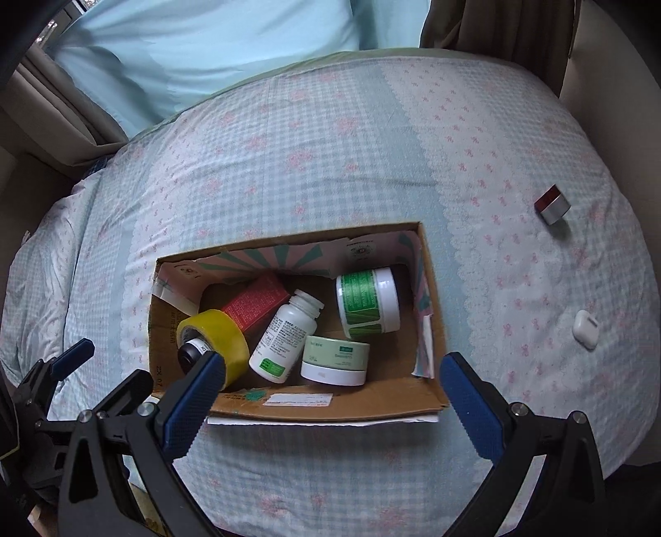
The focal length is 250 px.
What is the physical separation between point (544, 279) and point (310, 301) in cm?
31.8

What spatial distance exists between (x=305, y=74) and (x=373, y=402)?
0.658 meters

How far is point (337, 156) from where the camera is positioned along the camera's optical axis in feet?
1.196

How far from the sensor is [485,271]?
283mm

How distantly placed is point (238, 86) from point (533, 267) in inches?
29.79

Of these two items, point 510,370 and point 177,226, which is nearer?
point 510,370

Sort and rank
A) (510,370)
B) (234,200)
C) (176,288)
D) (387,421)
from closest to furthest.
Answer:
(387,421)
(510,370)
(176,288)
(234,200)

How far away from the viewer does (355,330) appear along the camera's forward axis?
0.803 feet

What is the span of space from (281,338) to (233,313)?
7.2 cm

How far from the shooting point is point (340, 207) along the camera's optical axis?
0.344 m

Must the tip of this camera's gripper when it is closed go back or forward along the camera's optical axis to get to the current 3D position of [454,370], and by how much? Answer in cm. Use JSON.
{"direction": "back", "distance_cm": 3.0}

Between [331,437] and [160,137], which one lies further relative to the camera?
[160,137]

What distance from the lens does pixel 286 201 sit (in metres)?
0.363

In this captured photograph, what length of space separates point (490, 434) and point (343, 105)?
51.6 cm

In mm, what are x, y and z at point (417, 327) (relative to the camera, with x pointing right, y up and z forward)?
(99, -51, 275)

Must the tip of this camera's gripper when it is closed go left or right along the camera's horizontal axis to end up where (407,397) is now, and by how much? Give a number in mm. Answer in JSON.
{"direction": "right", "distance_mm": 68}

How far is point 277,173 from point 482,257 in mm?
334

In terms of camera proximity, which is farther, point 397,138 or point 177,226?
point 177,226

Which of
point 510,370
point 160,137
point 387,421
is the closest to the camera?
point 387,421

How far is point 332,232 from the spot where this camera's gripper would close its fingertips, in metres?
0.131

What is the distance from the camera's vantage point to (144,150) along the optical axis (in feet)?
1.724

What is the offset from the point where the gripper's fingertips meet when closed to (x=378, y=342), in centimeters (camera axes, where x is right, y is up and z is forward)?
(5.3, -3.2, 15.3)

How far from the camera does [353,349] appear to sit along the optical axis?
235 millimetres

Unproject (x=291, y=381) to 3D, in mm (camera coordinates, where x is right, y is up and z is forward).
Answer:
(-48, -121, 293)

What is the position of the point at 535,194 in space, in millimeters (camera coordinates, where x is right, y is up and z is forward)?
(325, 140, 285)

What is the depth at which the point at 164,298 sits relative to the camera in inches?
10.63

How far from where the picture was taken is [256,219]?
366mm
